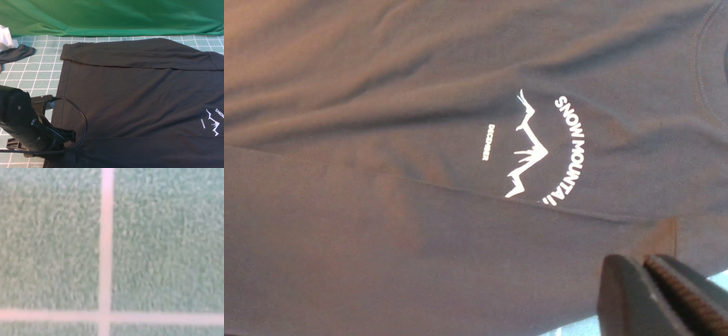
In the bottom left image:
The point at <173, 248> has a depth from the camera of 11 centimetres.
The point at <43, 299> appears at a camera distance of 11 centimetres.
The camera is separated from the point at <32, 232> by 11 centimetres.
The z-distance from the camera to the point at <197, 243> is 11 centimetres.
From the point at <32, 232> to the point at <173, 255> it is 3 centimetres.
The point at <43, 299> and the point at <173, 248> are 3 centimetres apart.
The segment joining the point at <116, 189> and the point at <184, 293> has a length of 3 centimetres.
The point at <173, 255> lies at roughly 11 centimetres from the camera.
